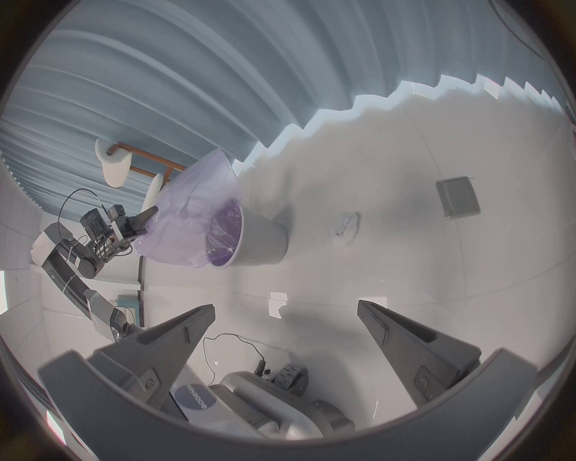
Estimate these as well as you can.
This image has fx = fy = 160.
**Question:** I want to know how far the surface at (307, 170) is from the camera. Reply in plain English.
**Answer:** It's roughly 61.4 cm from the lens.

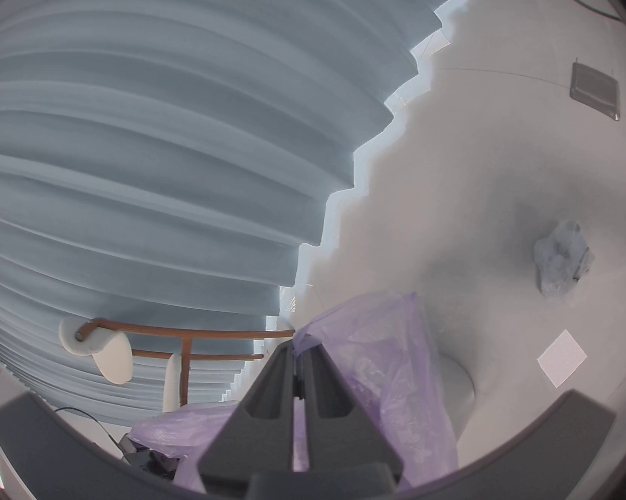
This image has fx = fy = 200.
**Question:** I want to know how far the surface at (400, 142) is from the camera. Reply in plain English.
**Answer:** It's roughly 46.7 cm from the lens.

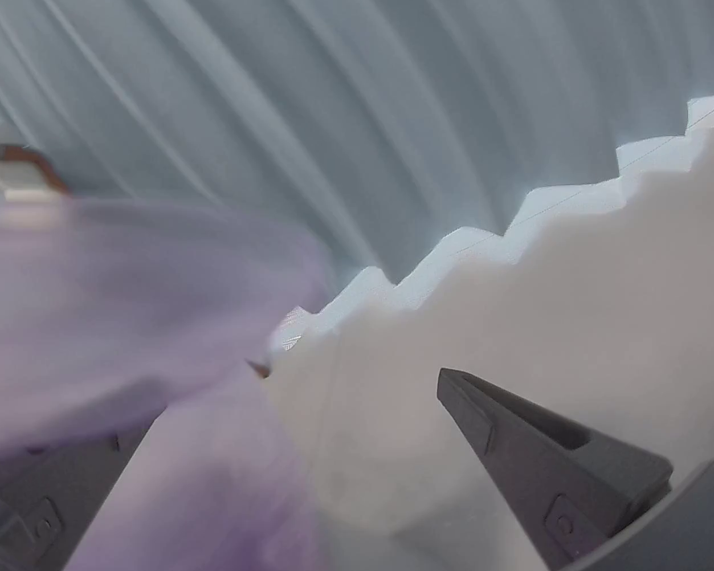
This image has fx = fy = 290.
**Question:** I want to know how far the surface at (527, 8) is from the camera. Reply in plain English.
**Answer:** It's roughly 26.0 cm from the lens.

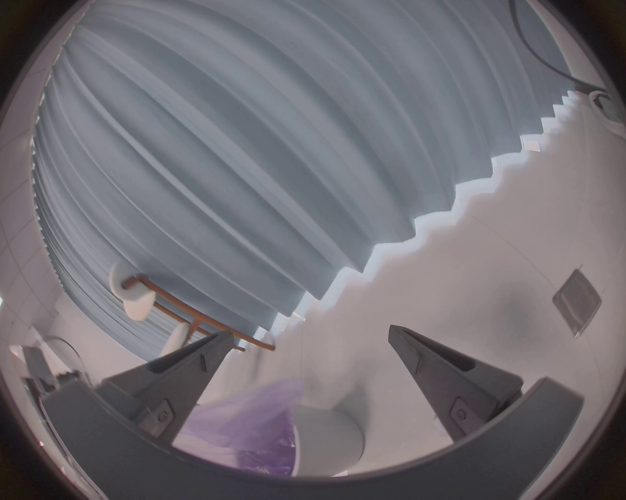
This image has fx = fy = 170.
**Question:** I want to know how far the surface at (164, 202) is from the camera. Reply in plain English.
**Answer:** It's roughly 48.4 cm from the lens.

